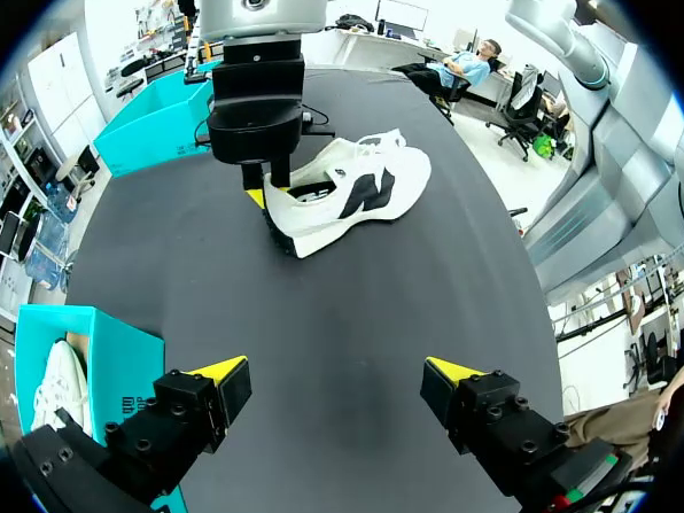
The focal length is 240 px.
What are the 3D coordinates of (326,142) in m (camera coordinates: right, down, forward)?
(-0.032, -0.244, 0.480)

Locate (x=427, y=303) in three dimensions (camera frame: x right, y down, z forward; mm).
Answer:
(121, 65, 324)

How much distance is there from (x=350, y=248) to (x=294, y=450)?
11.22 inches

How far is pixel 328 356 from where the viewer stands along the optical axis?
0.277 m

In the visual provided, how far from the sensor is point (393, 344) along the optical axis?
0.955 ft

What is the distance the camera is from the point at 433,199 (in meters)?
0.427

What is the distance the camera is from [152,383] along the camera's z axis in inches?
7.84

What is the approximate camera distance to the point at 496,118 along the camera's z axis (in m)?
2.681

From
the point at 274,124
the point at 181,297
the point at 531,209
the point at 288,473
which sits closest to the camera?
the point at 274,124

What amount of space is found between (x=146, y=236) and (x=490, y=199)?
695 mm

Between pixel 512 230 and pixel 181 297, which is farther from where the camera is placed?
pixel 512 230

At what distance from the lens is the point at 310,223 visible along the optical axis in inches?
11.85

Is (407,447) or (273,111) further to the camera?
(407,447)

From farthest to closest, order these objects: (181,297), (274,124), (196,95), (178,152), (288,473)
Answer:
(178,152)
(196,95)
(181,297)
(288,473)
(274,124)

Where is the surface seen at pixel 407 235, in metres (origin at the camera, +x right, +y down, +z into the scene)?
(0.105, -0.034, 0.377)

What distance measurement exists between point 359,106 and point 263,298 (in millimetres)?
584

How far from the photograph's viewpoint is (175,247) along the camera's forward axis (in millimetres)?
325

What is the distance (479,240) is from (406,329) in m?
0.227

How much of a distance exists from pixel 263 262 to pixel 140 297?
0.215 m

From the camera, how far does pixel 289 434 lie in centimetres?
22.4

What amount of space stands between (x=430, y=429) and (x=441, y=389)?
0.240 meters

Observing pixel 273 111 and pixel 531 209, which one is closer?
pixel 273 111

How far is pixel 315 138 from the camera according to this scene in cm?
48.6
